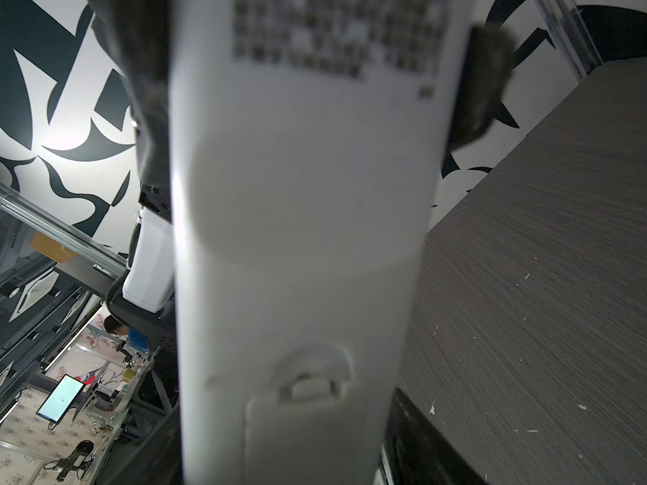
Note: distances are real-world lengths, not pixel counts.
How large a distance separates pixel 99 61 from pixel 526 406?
880 mm

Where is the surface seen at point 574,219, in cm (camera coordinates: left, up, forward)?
(-38.0, 3.3, 46.0)

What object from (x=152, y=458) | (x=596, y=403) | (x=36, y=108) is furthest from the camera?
(x=36, y=108)

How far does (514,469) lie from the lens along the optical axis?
34.3 cm

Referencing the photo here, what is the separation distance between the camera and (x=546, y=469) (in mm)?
325

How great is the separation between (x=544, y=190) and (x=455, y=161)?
220 millimetres

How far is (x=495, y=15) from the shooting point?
0.60 m

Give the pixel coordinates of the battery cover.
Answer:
(303,431)

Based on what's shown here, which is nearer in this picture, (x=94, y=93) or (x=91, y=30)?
(x=91, y=30)

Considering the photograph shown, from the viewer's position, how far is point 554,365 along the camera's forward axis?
37.3cm

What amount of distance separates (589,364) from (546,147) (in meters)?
0.40

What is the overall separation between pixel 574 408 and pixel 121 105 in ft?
2.80

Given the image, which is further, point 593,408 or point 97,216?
point 97,216

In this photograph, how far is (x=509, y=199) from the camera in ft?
1.88

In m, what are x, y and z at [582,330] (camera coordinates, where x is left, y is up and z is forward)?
(-0.320, -0.103, 0.374)

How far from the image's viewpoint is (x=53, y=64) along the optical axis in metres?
0.48

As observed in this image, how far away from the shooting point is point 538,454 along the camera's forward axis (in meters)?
0.34

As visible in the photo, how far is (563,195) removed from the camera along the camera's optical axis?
0.50 meters
